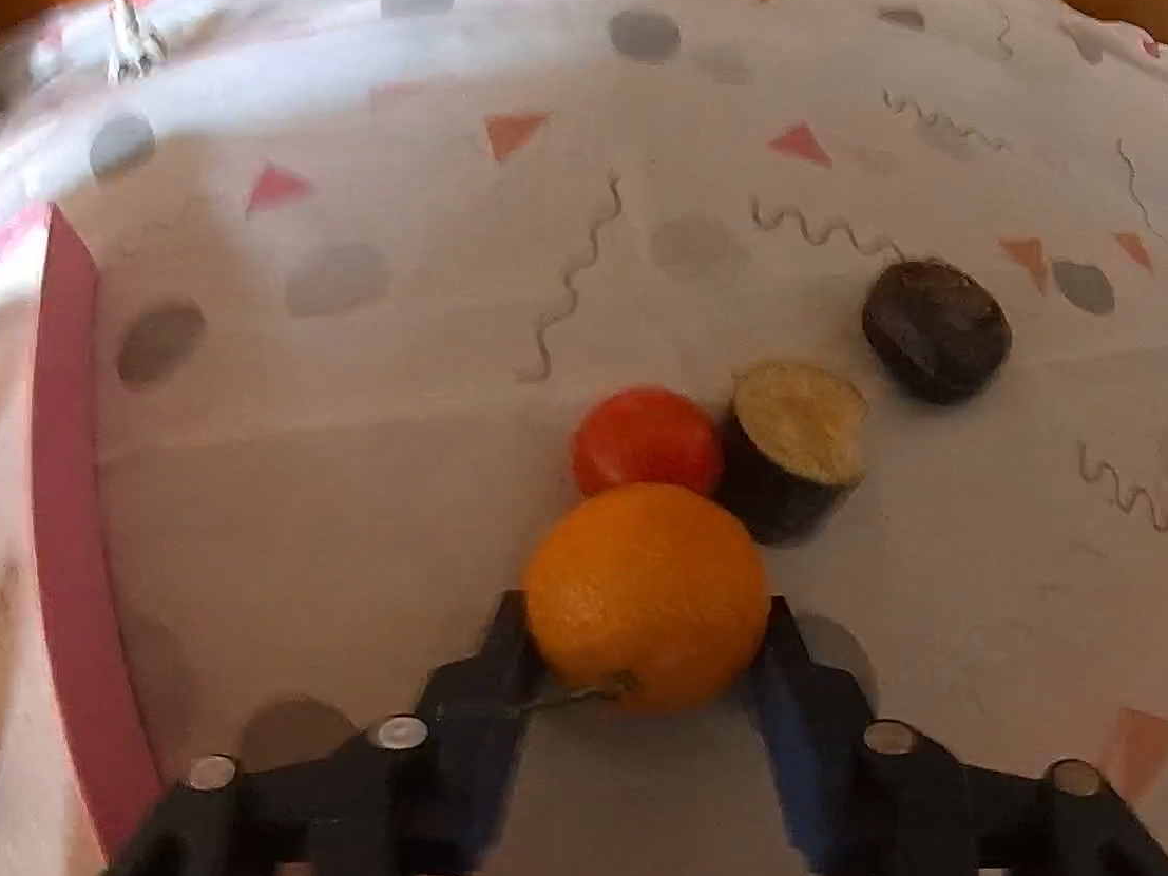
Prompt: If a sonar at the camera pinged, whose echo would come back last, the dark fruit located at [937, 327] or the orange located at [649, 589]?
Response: the dark fruit

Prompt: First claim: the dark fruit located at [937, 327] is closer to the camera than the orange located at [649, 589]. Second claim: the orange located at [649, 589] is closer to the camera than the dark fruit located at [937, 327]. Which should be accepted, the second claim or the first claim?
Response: the second claim

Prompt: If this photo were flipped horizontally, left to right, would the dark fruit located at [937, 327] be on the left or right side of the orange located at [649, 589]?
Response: left

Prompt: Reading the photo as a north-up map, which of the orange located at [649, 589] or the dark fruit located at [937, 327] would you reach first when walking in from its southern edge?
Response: the orange

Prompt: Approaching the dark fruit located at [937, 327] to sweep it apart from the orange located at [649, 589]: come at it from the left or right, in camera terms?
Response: left

